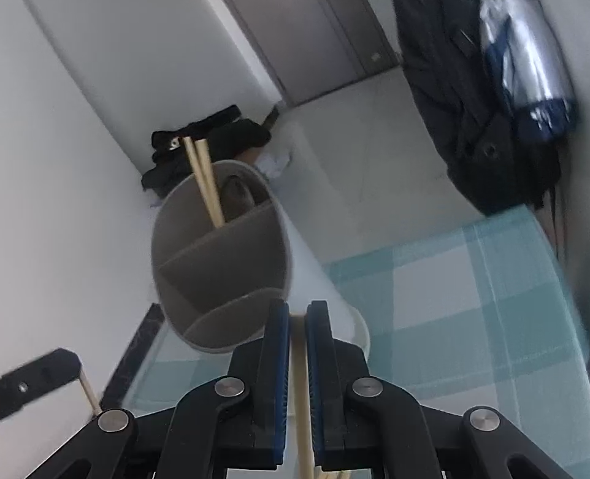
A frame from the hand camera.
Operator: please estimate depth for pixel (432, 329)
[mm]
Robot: 280 mm from the camera.
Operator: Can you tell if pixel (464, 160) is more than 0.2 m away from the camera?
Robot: yes
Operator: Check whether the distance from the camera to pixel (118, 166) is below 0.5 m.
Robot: no
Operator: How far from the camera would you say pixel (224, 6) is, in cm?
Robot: 214.3 cm, roughly.
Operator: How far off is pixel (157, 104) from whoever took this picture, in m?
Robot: Depth: 1.581 m.
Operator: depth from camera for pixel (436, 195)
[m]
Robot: It's roughly 1.072 m from the lens.
